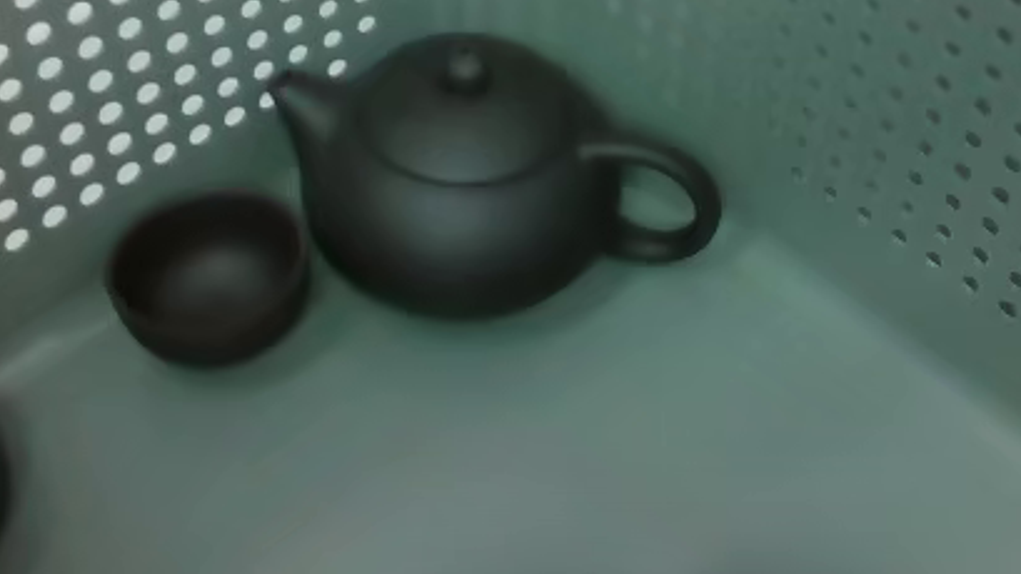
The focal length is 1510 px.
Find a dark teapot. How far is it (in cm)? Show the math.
Position in the image: (458, 168)
Endpoints: (307, 214), (627, 137)
Apparent size = √((627 − 307)² + (214 − 137)²) = 329 px
Real size ≈ 8.7 cm
Distance = focal length × real size ÷ apparent size = 1510 × 8.7 ÷ 329 = 39.9 cm
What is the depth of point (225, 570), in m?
0.34
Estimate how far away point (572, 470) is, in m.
0.36
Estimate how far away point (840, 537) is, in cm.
35.4
